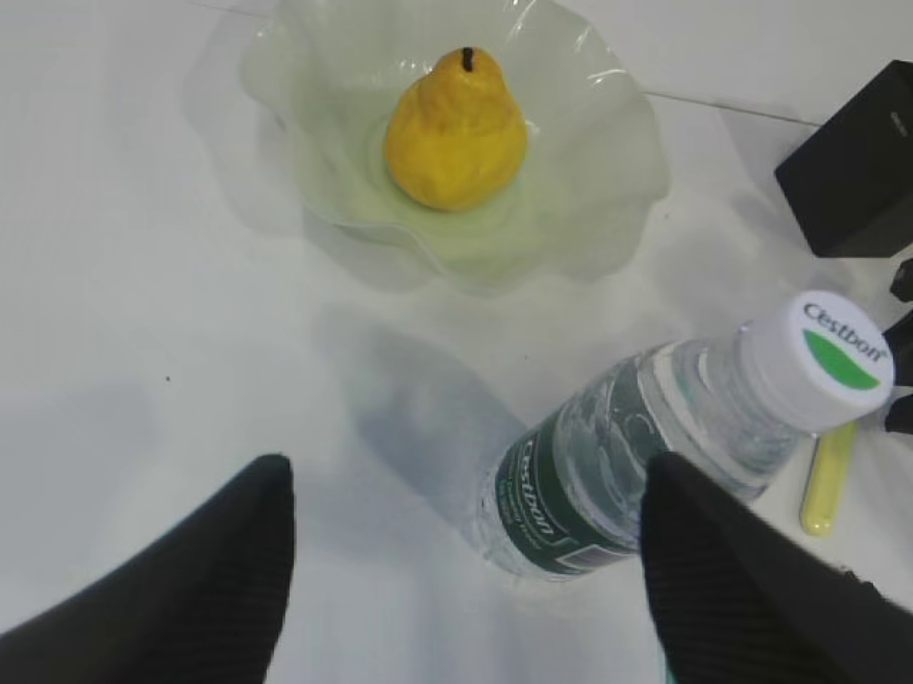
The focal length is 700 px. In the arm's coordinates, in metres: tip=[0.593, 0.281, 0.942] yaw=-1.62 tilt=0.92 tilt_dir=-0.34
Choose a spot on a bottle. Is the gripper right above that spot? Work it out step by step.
Bottle: at (671, 428)
Going straight down, the gripper lands at: (295, 614)
Offset right in the image: about 0.077 m
Offset up in the image: about 0.039 m
Image right, in the arm's axes = (cos(yaw), sin(yaw)) = (cos(-1.62), sin(-1.62)) = (-0.049, -0.999)
Image up, in the arm's axes = (-sin(yaw), cos(yaw)) = (0.999, -0.049)
Move = offset right * image right + offset up * image up = 0.077 * (-0.049, -0.999) + 0.039 * (0.999, -0.049) = (0.035, -0.079) m
Goal = tip + move = (0.593, 0.281) + (0.035, -0.079) = (0.628, 0.202) m
Length of the move = sqrt(0.035^2 + (-0.079)^2) = 0.086 m
Lined up (within 0.02 m)? 0.086 >= 0.02, so no
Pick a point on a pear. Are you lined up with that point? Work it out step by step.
Pear: at (454, 133)
Going straight down, the gripper lands at: (295, 614)
Offset right in the image: about 0.039 m
Offset up in the image: about 0.204 m
Image right, in the arm's axes = (cos(yaw), sin(yaw)) = (cos(-1.62), sin(-1.62)) = (-0.049, -0.999)
Image up, in the arm's axes = (-sin(yaw), cos(yaw)) = (0.999, -0.049)
Move = offset right * image right + offset up * image up = 0.039 * (-0.049, -0.999) + 0.204 * (0.999, -0.049) = (0.202, -0.049) m
Goal = tip + move = (0.593, 0.281) + (0.202, -0.049) = (0.795, 0.232) m
Length of the move = sqrt(0.202^2 + (-0.049)^2) = 0.208 m
Lined up (within 0.02 m)? 0.208 >= 0.02, so no
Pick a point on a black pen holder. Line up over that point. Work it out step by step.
Black pen holder: at (865, 180)
Going straight down, the gripper lands at: (295, 614)
Offset right in the image: about 0.304 m
Offset up in the image: about 0.255 m
Image right, in the arm's axes = (cos(yaw), sin(yaw)) = (cos(-1.62), sin(-1.62)) = (-0.049, -0.999)
Image up, in the arm's axes = (-sin(yaw), cos(yaw)) = (0.999, -0.049)
Move = offset right * image right + offset up * image up = 0.304 * (-0.049, -0.999) + 0.255 * (0.999, -0.049) = (0.240, -0.316) m
Goal = tip + move = (0.593, 0.281) + (0.240, -0.316) = (0.833, -0.035) m
Length of the move = sqrt(0.240^2 + (-0.316)^2) = 0.397 m
Lined up already (within 0.02 m)? 0.397 >= 0.02, so no
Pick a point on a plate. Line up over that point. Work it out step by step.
Plate: at (612, 171)
Going straight down, the gripper lands at: (295, 614)
Offset right in the image: about 0.144 m
Offset up in the image: about 0.234 m
Image right, in the arm's axes = (cos(yaw), sin(yaw)) = (cos(-1.62), sin(-1.62)) = (-0.049, -0.999)
Image up, in the arm's axes = (-sin(yaw), cos(yaw)) = (0.999, -0.049)
Move = offset right * image right + offset up * image up = 0.144 * (-0.049, -0.999) + 0.234 * (0.999, -0.049) = (0.227, -0.155) m
Goal = tip + move = (0.593, 0.281) + (0.227, -0.155) = (0.820, 0.126) m
Length of the move = sqrt(0.227^2 + (-0.155)^2) = 0.275 m
Lined up already (within 0.02 m)? 0.275 >= 0.02, so no
